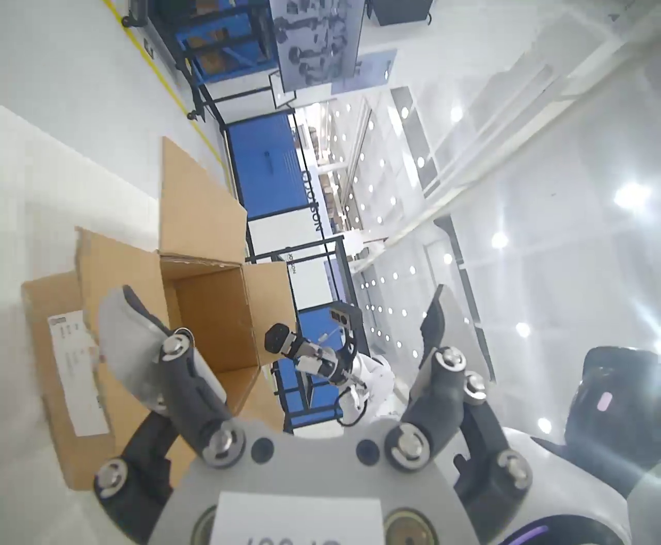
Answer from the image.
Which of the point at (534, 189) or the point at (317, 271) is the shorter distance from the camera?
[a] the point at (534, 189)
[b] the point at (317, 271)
b
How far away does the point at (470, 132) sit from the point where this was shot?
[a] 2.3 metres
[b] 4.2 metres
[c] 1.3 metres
b
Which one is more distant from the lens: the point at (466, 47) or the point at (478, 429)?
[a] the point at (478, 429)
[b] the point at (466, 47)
b
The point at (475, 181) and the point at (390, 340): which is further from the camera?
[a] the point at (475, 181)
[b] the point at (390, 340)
b
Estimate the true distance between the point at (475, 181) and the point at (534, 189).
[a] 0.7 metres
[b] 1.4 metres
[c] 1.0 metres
c
